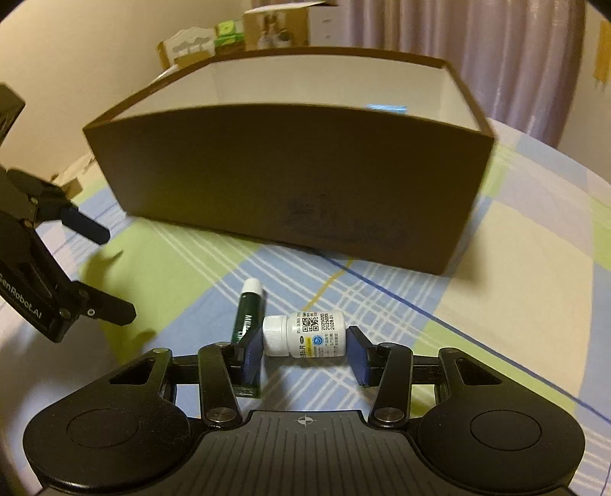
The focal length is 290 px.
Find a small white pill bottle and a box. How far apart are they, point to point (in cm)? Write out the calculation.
Small white pill bottle: pixel (300, 334), depth ≈ 13.8 cm
Box: pixel (355, 152), depth ≈ 14.6 cm
Offset in the image plane ≈ 10.0 cm
Depth offset = 14.6 − 13.8 = 0.8 cm
Distance = √(offset in the image plane² + depth offset²) = √(10.0² + 0.8²) = 10.0 cm
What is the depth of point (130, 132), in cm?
18.2
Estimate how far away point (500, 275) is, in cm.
19.3
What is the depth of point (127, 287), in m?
0.21
